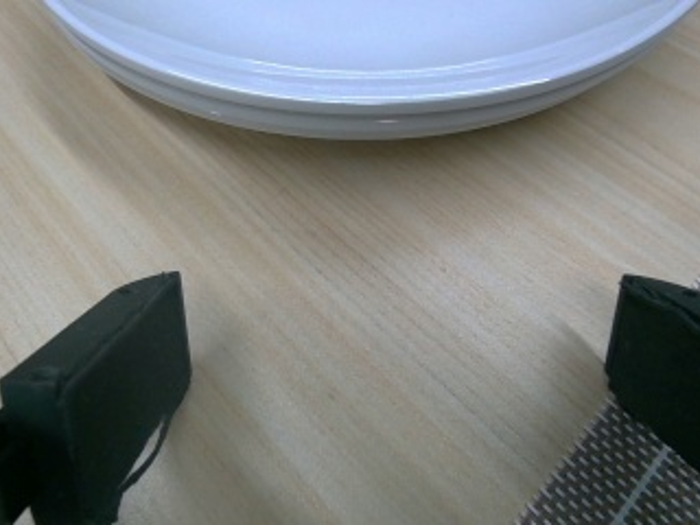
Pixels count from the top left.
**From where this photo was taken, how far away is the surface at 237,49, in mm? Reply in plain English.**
The surface at 237,49 is at a depth of 140mm.

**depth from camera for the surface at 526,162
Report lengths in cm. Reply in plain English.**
In this image, the depth of the surface at 526,162 is roughly 12.4cm.

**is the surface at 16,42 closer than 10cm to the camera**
No.

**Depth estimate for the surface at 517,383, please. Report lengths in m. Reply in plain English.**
The z-distance from the camera to the surface at 517,383 is 0.098m.

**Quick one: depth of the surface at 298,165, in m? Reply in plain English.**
From the lens, the surface at 298,165 is about 0.126m away.

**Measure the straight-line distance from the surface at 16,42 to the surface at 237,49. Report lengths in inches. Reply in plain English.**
The distance of the surface at 16,42 from the surface at 237,49 is about 2.9in.

